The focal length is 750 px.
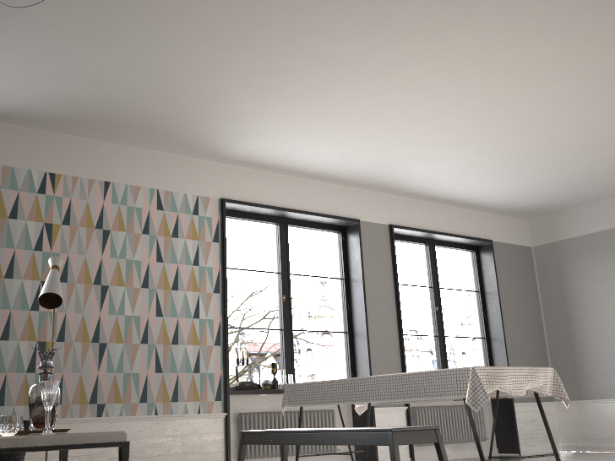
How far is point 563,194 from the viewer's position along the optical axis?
9.30 meters

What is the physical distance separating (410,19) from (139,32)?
1.79 metres

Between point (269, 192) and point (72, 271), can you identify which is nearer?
point (72, 271)

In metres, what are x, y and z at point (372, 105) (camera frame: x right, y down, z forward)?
(0.55, -1.05, 6.26)

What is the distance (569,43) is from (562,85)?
76 centimetres

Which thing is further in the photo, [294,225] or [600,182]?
[600,182]

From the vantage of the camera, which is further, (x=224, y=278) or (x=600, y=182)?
(x=600, y=182)

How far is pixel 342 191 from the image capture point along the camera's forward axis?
8.43 metres

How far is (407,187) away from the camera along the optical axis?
8.66m

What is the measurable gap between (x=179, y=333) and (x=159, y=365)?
1.12 feet

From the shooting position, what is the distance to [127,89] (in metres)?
5.65

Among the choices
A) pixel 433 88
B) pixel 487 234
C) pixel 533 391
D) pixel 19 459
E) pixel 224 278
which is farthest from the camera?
pixel 487 234

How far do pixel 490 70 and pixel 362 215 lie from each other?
3118 mm

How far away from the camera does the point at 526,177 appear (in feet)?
28.0

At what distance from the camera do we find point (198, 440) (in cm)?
667

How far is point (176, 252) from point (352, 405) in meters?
2.69

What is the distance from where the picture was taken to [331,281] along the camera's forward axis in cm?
4918

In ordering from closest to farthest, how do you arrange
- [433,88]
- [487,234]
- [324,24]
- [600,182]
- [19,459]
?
[19,459] < [324,24] < [433,88] < [600,182] < [487,234]

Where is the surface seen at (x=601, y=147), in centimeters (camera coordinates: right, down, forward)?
(296, -84, 763)

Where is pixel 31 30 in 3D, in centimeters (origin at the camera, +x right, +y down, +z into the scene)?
(-179, -130, 471)

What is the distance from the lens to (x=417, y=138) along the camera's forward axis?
7070 mm

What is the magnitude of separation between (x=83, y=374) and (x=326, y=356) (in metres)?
42.1

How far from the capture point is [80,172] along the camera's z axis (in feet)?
21.3
